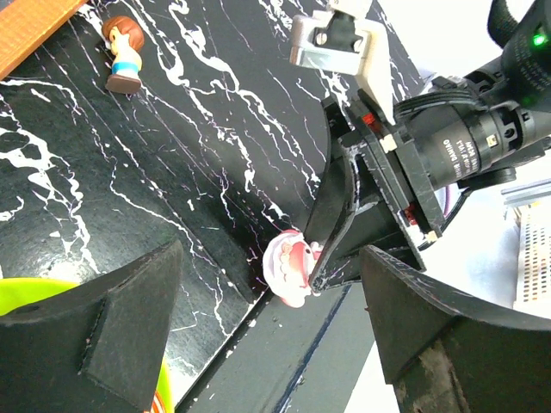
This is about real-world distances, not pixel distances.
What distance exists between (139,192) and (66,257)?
0.060 m

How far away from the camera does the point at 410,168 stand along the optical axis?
183mm

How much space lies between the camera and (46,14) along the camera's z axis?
0.193 meters

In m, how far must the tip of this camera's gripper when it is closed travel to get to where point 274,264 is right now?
0.105

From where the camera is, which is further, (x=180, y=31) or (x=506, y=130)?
(x=180, y=31)

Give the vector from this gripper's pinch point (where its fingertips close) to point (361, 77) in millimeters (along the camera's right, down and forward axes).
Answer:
(46, -89, 25)

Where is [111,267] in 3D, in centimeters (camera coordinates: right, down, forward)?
(-10.1, 3.5, 20.4)

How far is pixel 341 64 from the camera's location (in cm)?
17.0

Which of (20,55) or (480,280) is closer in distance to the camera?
(20,55)

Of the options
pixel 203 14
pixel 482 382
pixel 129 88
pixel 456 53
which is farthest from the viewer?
pixel 456 53

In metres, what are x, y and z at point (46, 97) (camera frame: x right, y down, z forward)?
(-0.142, -0.069, 0.205)

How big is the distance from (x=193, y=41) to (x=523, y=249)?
691 millimetres

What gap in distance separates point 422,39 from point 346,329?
1.776 feet

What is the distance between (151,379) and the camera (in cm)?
11.1

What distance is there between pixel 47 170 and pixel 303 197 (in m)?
0.205

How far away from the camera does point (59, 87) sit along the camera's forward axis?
0.211 meters

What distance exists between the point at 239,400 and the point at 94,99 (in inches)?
8.98

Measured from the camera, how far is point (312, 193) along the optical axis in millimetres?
333

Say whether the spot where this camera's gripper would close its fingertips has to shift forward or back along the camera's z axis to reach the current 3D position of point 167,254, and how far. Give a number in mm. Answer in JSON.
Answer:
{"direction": "back", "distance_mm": 24}

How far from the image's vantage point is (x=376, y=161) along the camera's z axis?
6.75 inches

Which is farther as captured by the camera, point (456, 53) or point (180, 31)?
point (456, 53)

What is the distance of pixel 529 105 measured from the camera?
16.8 cm

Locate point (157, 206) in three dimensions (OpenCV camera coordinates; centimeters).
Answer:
(-8.2, -0.2, 23.1)

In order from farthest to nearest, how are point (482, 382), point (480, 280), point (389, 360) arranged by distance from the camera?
point (480, 280)
point (389, 360)
point (482, 382)

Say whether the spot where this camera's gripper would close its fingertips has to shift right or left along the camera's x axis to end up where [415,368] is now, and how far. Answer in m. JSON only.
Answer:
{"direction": "right", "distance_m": 0.040}

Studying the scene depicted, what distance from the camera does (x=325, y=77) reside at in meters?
0.397

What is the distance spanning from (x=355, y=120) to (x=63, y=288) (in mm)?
179
